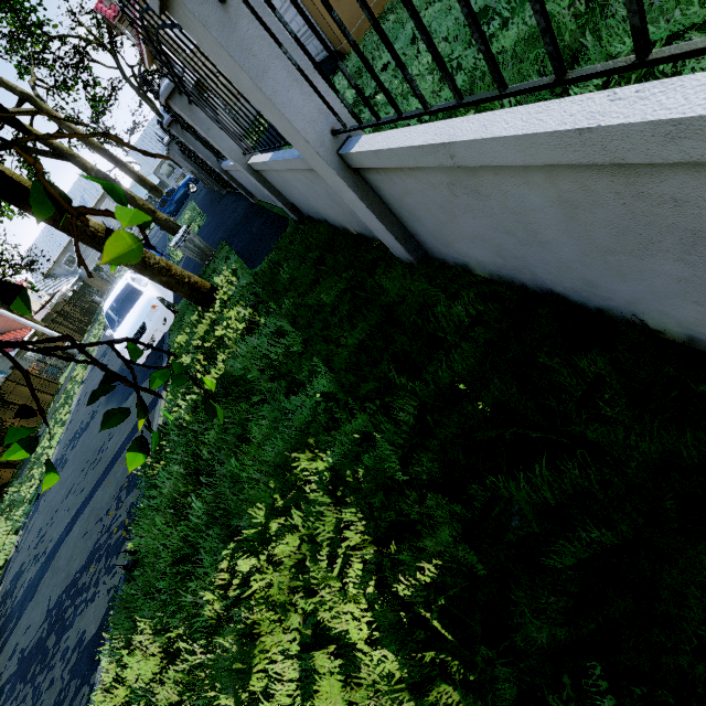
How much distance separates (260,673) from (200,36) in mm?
3947

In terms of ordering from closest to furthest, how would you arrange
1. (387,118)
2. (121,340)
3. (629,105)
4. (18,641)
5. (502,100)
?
(629,105) → (121,340) → (387,118) → (502,100) → (18,641)

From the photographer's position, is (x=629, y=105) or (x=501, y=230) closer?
(x=629, y=105)

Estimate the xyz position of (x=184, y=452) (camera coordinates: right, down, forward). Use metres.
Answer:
(-2.22, 1.32, 4.67)

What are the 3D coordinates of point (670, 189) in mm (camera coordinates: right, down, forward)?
(940, -485, 1046)

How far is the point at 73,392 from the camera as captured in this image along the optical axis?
16.6m

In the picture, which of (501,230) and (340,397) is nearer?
(501,230)

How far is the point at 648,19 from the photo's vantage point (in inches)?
94.5

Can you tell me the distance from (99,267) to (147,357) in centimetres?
4896

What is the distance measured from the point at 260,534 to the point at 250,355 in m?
2.37

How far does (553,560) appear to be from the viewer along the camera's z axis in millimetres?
1513

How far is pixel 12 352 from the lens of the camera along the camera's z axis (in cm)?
2905

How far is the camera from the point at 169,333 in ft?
30.2

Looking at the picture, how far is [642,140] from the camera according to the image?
96 centimetres

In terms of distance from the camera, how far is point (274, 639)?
230 cm

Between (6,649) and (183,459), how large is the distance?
5.32 m

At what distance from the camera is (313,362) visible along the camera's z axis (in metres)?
3.56

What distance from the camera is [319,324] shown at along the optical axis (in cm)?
393

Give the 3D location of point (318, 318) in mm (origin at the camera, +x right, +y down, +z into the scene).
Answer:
(-400, -400, 4059)

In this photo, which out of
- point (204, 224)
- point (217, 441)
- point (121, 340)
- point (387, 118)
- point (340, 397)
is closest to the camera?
point (121, 340)

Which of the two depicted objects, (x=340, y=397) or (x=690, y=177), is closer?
(x=690, y=177)

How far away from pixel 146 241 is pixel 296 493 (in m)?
2.32

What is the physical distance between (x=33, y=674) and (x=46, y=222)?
644 cm
